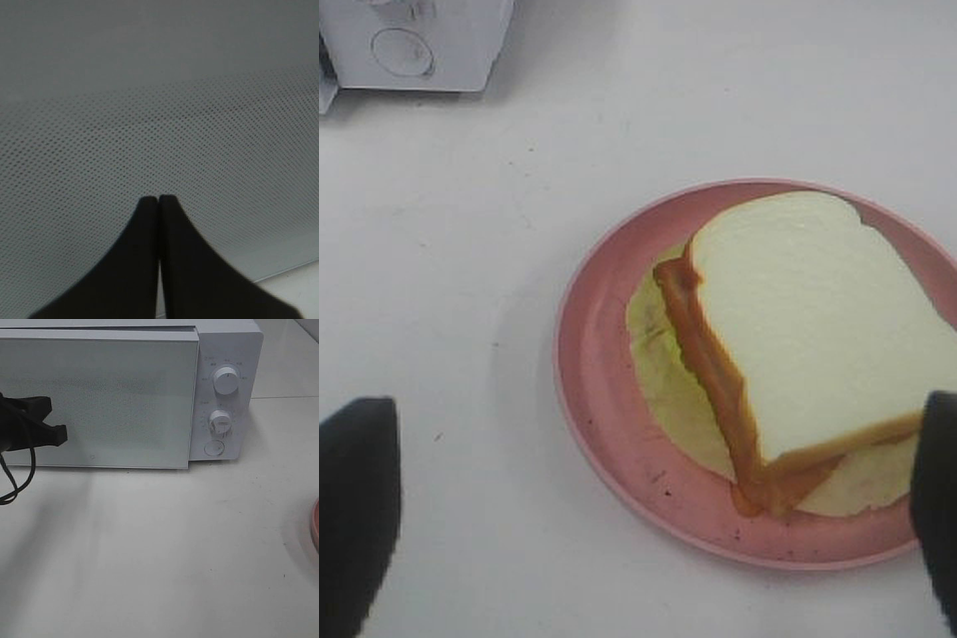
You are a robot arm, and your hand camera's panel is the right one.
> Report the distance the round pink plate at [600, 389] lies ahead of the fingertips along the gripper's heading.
0.242 meters.
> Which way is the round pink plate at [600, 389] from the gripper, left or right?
Confirmed: left.
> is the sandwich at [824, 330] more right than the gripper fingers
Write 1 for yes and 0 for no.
1
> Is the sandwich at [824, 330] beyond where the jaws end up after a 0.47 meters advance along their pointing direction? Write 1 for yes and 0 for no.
0
